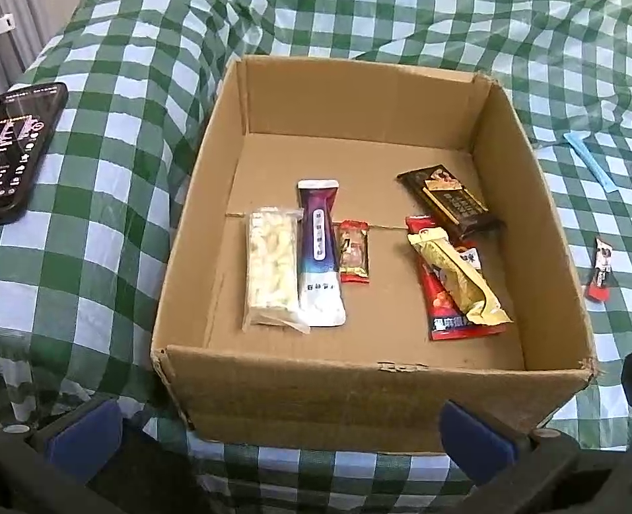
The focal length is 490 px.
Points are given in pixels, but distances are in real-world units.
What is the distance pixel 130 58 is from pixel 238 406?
331 millimetres

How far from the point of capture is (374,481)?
1.165ft

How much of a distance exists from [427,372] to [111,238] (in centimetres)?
22.2

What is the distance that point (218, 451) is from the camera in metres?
0.36

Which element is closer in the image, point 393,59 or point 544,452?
point 544,452

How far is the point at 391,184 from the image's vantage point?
1.609 ft

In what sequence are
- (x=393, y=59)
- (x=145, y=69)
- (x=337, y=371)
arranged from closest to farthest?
1. (x=337, y=371)
2. (x=145, y=69)
3. (x=393, y=59)

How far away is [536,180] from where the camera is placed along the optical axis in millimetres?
371

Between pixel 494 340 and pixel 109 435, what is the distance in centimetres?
32.7

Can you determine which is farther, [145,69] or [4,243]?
[145,69]

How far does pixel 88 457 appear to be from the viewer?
0.349ft

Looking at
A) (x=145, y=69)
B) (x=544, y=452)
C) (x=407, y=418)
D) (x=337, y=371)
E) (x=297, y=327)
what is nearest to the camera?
(x=544, y=452)

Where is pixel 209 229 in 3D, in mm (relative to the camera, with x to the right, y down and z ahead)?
(-86, -23, 387)

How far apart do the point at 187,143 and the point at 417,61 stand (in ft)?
1.13

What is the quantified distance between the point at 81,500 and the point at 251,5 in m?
0.69

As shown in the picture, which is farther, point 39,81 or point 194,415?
point 39,81

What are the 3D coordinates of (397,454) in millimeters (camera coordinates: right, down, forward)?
(64, 148, 349)

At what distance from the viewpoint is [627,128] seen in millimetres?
624

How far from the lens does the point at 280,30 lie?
67.0 cm

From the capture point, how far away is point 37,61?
403 mm

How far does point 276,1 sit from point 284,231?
433mm

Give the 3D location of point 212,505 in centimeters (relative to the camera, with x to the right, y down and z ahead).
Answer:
(-9.3, 22.8, 40.5)

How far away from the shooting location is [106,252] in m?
0.31
